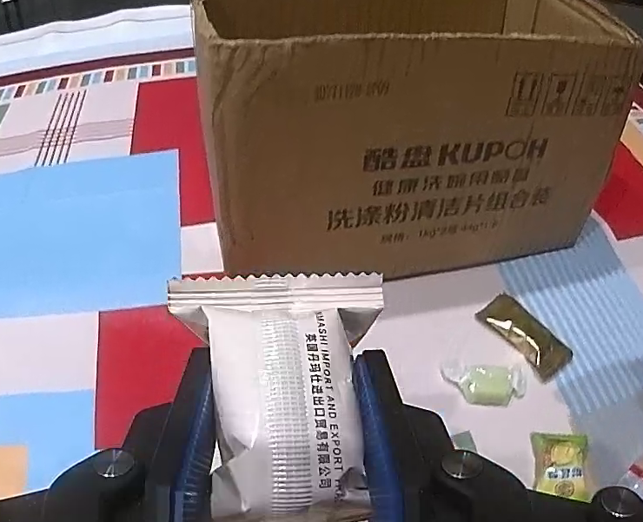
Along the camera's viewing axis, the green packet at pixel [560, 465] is 8.8 in out.
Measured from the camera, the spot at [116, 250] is 12.6 in away.
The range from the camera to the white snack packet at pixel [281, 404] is 3.9 in.
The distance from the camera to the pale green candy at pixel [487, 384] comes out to 10.2 in.
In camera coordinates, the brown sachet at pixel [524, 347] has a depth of 10.9 in.
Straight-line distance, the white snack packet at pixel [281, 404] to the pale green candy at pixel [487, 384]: 7.4 in.
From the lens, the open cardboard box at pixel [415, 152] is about 9.6 in away.
